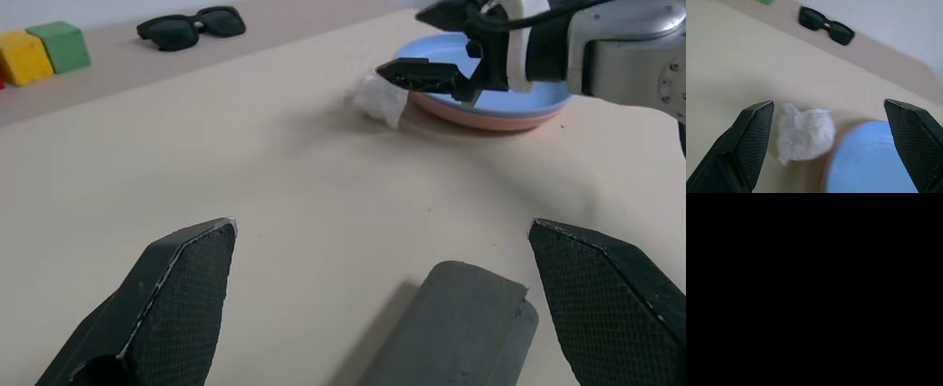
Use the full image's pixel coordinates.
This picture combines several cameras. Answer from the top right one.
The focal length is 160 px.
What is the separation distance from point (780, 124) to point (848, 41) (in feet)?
0.932

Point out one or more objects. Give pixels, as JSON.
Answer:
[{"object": "crumpled white wad", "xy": [804, 132]}]

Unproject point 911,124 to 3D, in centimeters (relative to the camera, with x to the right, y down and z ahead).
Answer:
(4.6, 1.3, 7.4)

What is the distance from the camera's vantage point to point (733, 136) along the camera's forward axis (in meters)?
0.062

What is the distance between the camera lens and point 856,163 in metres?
0.155

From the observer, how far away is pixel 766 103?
0.091 meters

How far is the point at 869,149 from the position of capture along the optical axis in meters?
0.170

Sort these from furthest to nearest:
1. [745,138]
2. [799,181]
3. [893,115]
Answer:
[799,181] > [893,115] > [745,138]

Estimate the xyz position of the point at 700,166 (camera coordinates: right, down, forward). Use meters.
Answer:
(-0.039, 0.024, 0.054)

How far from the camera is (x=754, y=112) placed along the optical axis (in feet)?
0.245

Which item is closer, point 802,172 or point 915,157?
point 915,157

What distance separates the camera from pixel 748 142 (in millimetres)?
66

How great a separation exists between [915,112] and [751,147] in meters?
0.076

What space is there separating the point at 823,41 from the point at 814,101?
7.50 inches

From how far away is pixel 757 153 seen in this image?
7.3cm

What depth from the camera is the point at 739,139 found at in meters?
0.060

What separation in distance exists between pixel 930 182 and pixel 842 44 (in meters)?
0.349

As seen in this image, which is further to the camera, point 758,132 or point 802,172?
point 802,172
